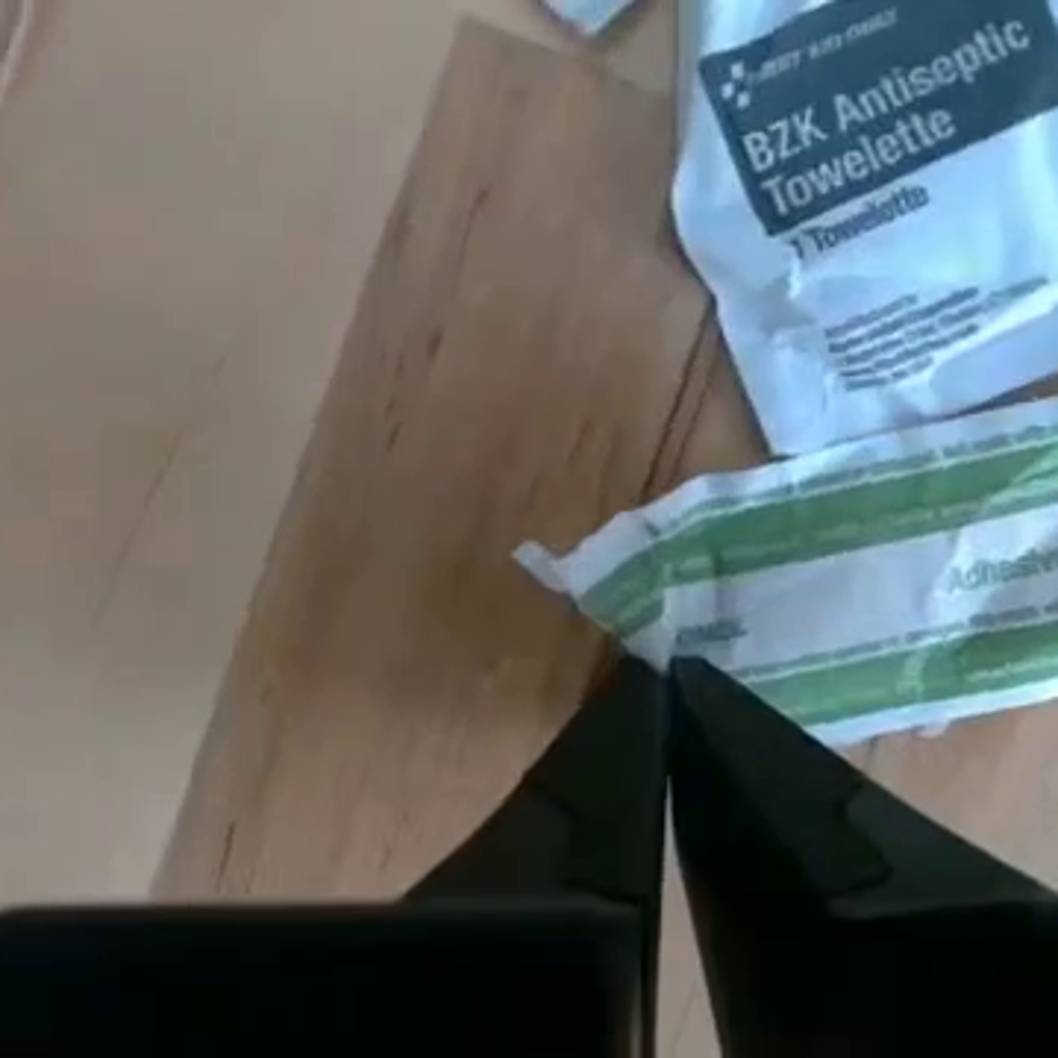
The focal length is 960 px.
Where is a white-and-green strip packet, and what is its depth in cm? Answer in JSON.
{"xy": [1000, 559], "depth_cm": 10.1}
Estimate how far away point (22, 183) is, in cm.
9.4
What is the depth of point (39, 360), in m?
0.097
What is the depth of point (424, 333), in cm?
9.8
